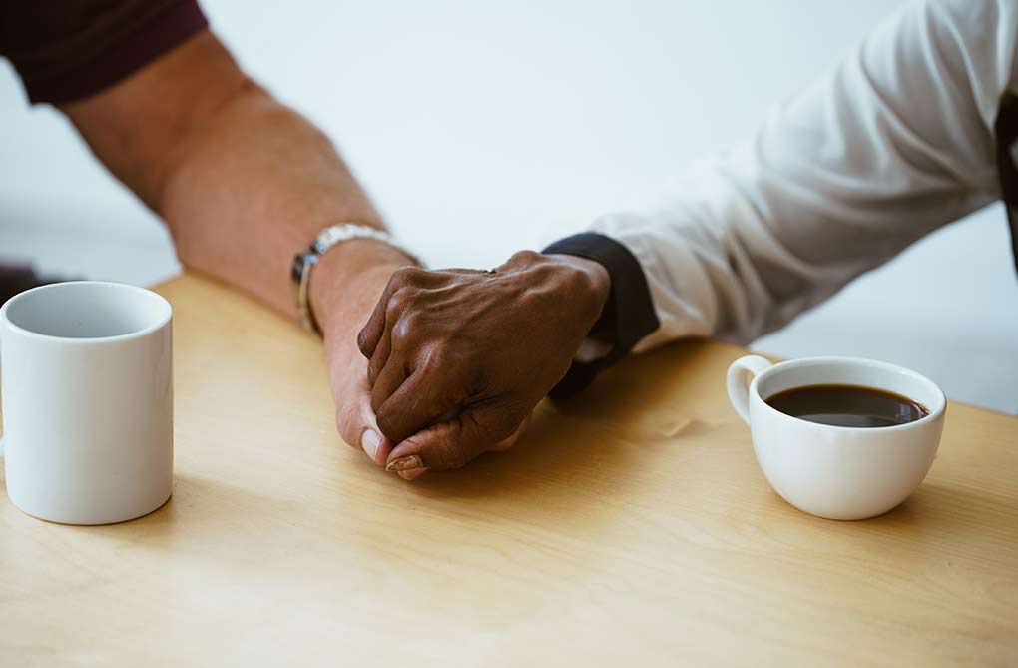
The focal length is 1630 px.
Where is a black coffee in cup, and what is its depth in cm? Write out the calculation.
Pixel: (848, 405)
Edge pixels: (766, 399), (927, 411)
Span in pixels = √((927 - 766)² + (411 - 399)²) = 161 px
True span ≈ 8.1 cm
Distance = focal length · true span / span in pixels = 1630 · 8.1 / 161 = 82.0 cm
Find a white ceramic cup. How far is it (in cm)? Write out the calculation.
Pixel: (831, 449)
Edge pixels: (730, 400), (929, 465)
Span in pixels = √((929 - 730)² + (465 - 400)²) = 209 px
True span ≈ 10.1 cm
Distance = focal length · true span / span in pixels = 1630 · 10.1 / 209 = 78.8 cm
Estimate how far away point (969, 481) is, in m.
0.831
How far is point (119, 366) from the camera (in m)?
0.733
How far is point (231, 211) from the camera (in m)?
1.065
